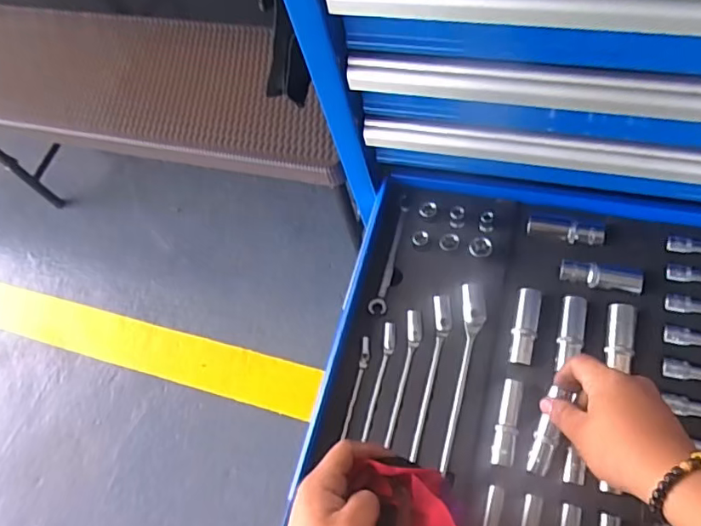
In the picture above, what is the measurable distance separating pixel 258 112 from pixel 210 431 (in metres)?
0.651

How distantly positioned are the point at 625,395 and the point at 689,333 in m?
0.157

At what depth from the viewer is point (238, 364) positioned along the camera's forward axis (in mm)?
1196

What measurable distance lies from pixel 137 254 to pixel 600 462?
1232 mm

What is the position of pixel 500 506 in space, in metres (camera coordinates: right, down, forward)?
(0.130, 0.211, 0.463)

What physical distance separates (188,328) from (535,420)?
93.7 centimetres

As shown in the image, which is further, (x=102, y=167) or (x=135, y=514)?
(x=102, y=167)

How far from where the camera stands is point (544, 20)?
16.81 inches

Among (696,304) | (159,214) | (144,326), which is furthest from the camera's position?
(159,214)

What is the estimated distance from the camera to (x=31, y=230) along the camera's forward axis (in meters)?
1.457

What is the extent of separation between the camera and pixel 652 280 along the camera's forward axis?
1.689 ft

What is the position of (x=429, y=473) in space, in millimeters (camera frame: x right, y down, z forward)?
(61, 163, 419)

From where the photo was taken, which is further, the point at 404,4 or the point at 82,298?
the point at 82,298

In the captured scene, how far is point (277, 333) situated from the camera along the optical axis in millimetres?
1208

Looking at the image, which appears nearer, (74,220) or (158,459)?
(158,459)

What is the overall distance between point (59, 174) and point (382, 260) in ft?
3.748

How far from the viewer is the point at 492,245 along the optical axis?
1.820ft

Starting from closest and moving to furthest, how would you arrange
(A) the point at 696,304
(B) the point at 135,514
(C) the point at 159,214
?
1. (A) the point at 696,304
2. (B) the point at 135,514
3. (C) the point at 159,214

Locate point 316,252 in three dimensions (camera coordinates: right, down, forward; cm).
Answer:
(-7.7, -2.4, 125.7)

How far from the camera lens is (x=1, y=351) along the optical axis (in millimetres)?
1332

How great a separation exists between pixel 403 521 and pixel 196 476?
2.724 feet

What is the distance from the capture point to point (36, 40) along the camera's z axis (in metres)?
1.108

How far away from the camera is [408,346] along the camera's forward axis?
54.4 cm
